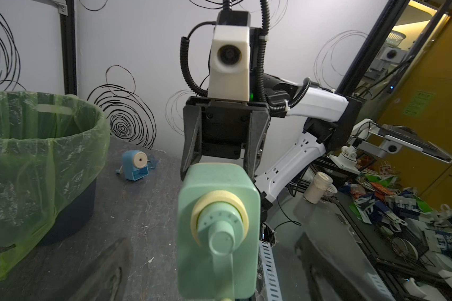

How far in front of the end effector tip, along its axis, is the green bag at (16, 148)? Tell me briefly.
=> 15.2 centimetres.
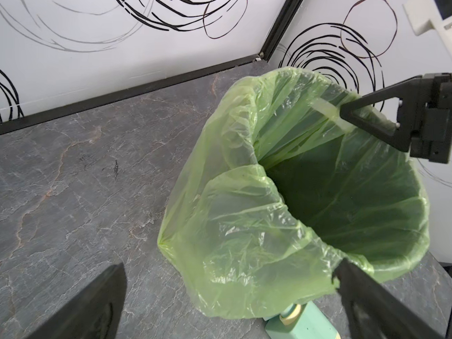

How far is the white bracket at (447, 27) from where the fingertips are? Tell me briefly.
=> roughly 25.3 centimetres
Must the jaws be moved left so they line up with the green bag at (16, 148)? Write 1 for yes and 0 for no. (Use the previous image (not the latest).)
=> 1
